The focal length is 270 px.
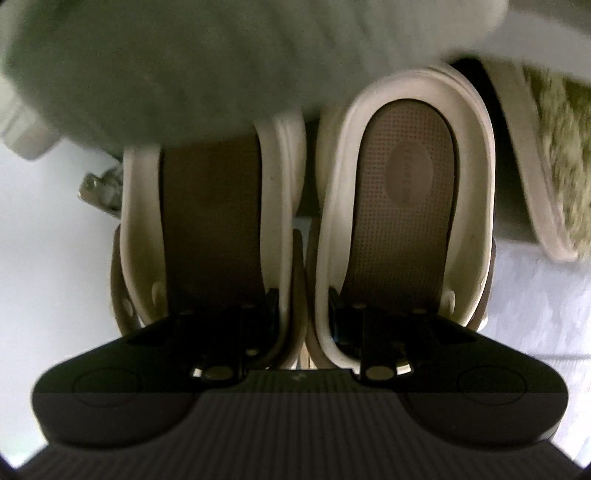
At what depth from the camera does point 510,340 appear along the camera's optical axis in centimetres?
27.8

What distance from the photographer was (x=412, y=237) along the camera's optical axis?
0.124 m

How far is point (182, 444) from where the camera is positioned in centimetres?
3.3

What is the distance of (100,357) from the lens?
5.1 centimetres

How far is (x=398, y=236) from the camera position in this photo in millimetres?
124

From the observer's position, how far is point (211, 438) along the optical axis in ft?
0.115

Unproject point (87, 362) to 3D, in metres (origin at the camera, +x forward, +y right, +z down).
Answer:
(0.048, -0.053, 0.034)

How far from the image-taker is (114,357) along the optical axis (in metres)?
0.052

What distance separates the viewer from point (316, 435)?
3.7cm

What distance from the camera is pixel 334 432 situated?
37 mm
